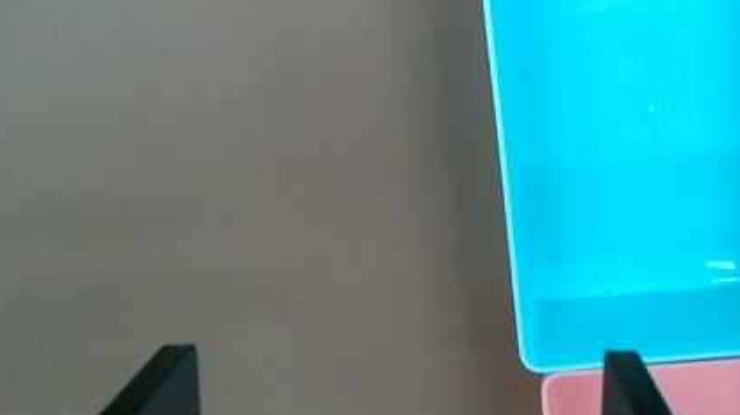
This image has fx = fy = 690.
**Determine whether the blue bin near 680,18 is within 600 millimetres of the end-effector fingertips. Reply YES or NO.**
YES

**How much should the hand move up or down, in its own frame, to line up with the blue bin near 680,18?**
up: 91 millimetres

